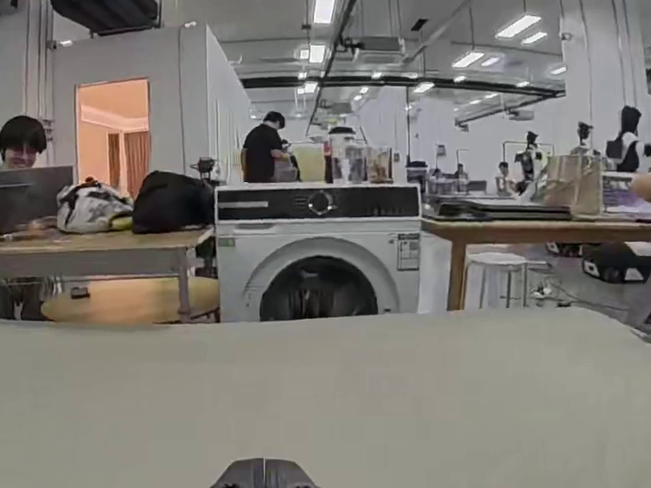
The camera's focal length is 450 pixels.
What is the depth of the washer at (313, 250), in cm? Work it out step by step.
Physical size ≈ 57.6 cm
Edges: (217, 253), (419, 247)
Apparent size = √((419 − 217)² + (253 − 247)²) = 202 px
Depth = focal length × physical size ÷ apparent size = 450 × 57.6 ÷ 202 = 128.3 cm
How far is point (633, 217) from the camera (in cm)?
125.9
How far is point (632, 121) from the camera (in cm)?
295.7
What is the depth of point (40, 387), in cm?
64.2
